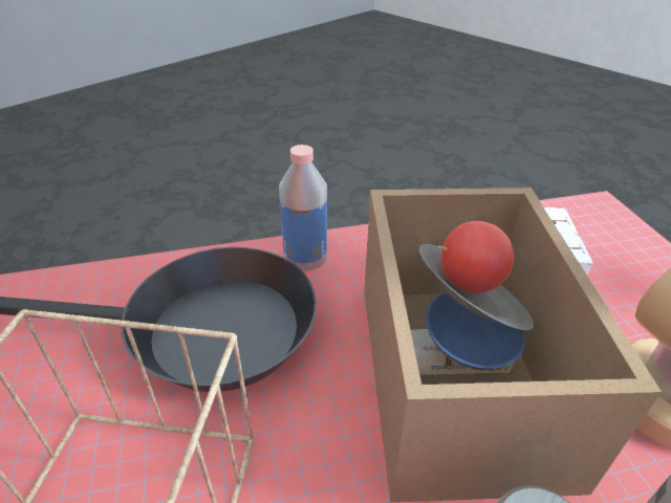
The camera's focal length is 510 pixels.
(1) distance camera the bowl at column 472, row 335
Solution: ~58.5 cm
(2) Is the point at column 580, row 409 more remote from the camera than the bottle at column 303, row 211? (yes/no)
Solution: no
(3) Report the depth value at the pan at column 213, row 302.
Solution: ~70.3 cm
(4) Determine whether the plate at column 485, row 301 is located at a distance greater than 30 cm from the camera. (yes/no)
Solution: yes
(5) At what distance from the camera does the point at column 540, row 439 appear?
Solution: ~43.5 cm
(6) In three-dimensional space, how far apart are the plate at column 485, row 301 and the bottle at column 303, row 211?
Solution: ~27.0 cm
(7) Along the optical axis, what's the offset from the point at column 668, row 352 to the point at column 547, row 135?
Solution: ~201.2 cm
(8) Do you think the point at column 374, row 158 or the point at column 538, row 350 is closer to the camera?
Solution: the point at column 538, row 350
